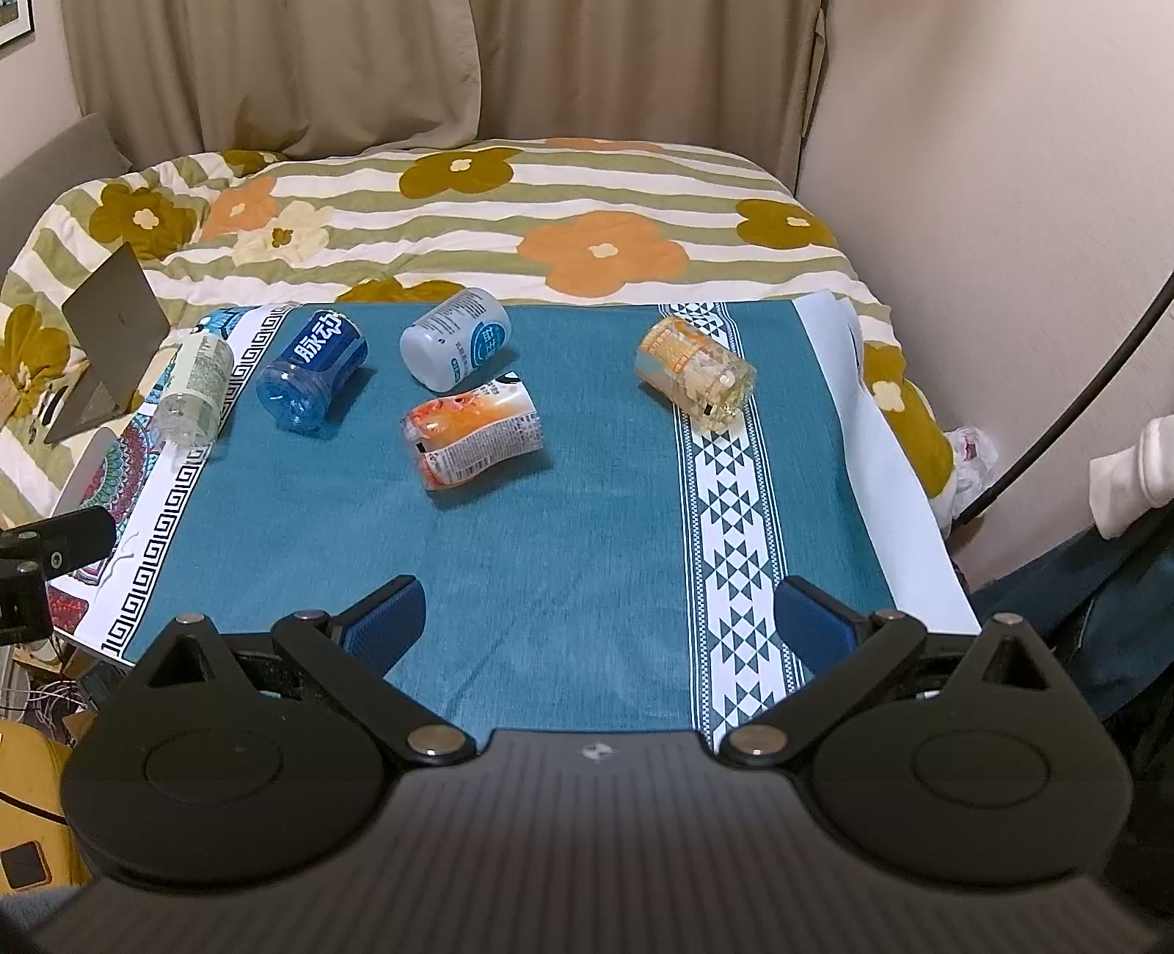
direction to move the green-white cup @ (193, 390) to reach the orange cup @ (474, 434), left or right: right
The side of the image the green-white cup @ (193, 390) must move toward to reach the grey-white cup @ (456, 337) is the right.
In the camera's frame, moving the green-white cup @ (193, 390) to where the blue cup @ (312, 368) is takes 0.113 metres to the right, 0.013 metres up and 0.018 metres forward.
